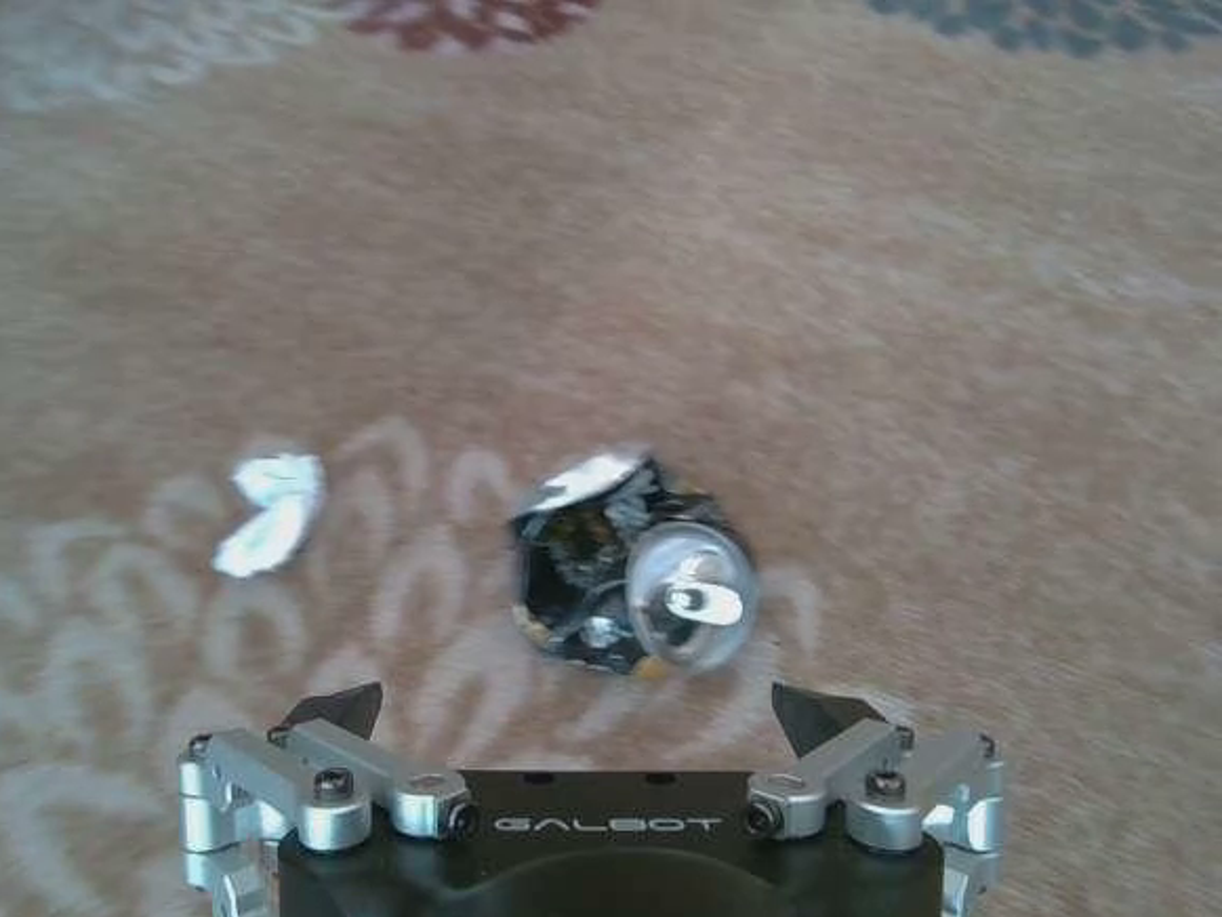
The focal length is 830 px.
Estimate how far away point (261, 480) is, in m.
0.35
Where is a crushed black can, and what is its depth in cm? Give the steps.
Location: (640, 583)
Endpoints: (519, 563), (750, 557)
Size in the image = √((750 - 519)² + (563 - 557)²) = 231 px
Physical size ≈ 8.7 cm
Depth = focal length · physical size / size in the image = 830 · 8.7 / 231 = 31.3 cm
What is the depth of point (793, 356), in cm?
41.4
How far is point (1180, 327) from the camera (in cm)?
42.2
